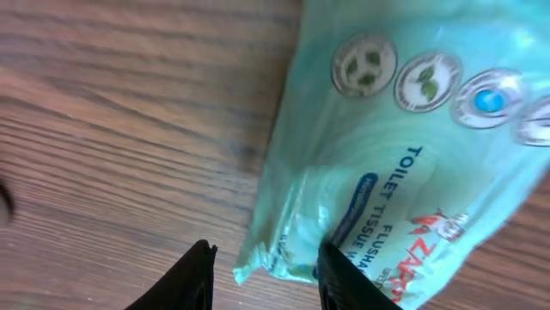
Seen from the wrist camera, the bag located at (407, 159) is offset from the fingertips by 3.8 centimeters to the right.
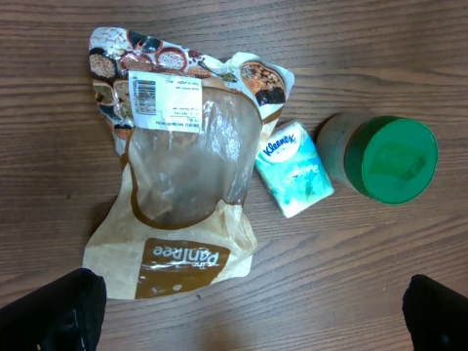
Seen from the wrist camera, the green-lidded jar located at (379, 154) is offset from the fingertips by 9.3 centimeters to the right.
